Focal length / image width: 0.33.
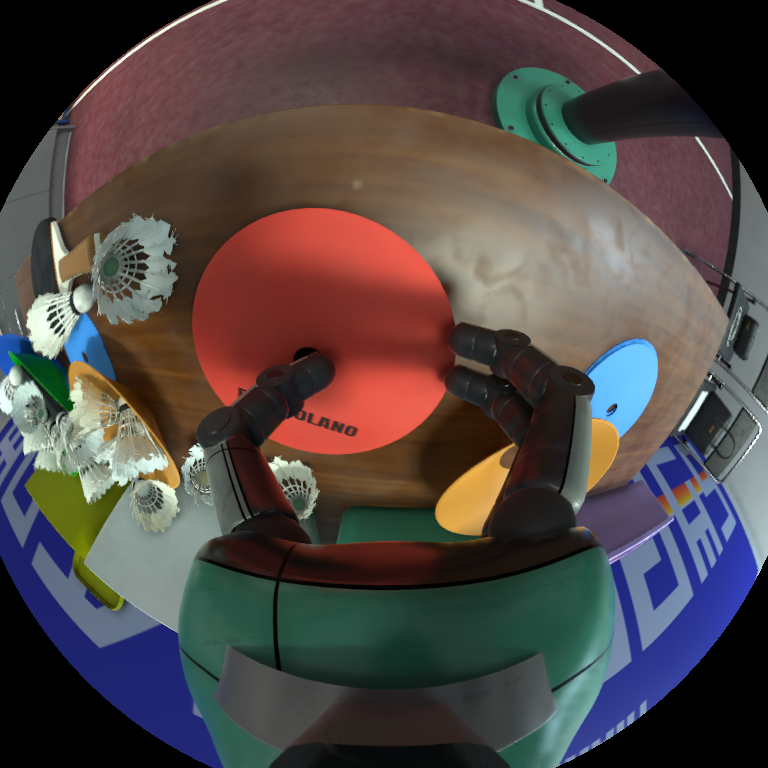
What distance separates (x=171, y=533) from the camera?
0.182 meters

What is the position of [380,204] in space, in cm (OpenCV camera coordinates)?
(-0.2, -9.0, 10.5)

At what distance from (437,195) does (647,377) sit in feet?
0.854

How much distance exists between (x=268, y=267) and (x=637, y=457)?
0.513 metres

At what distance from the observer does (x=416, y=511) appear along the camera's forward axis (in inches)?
10.31

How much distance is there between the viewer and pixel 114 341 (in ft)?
0.469

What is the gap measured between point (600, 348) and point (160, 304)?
1.055 ft

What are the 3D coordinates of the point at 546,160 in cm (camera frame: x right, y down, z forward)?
(9.0, -12.4, 8.0)

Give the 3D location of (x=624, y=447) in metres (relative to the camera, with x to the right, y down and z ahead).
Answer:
(0.328, 0.087, 0.227)

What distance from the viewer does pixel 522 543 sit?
0.100 feet

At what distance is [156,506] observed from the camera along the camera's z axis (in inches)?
7.87

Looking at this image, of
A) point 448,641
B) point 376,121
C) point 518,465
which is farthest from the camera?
point 376,121

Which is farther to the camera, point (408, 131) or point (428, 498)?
point (428, 498)

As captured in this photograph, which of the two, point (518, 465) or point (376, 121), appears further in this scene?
point (376, 121)

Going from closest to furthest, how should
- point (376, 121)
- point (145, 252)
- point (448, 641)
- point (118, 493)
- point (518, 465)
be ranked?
point (448, 641) → point (518, 465) → point (376, 121) → point (145, 252) → point (118, 493)

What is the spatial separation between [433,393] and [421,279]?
0.063 meters

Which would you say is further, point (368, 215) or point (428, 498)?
point (428, 498)

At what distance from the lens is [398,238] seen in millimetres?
92

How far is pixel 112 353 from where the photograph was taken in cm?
15.0

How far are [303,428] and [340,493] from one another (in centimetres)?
13.4

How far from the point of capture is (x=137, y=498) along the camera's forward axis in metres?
0.180

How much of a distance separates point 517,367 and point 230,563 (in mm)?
98

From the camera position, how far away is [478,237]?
0.113 meters
